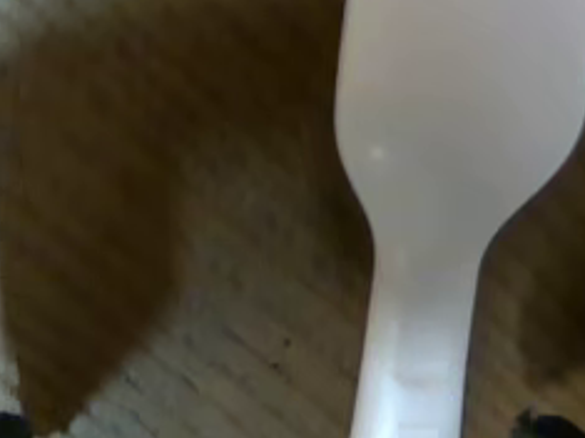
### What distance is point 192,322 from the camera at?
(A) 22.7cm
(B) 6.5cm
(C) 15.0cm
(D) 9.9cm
(D) 9.9cm

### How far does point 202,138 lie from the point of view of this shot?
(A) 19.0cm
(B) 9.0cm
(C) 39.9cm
(B) 9.0cm

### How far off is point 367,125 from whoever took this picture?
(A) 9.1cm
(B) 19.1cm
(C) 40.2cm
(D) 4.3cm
(A) 9.1cm

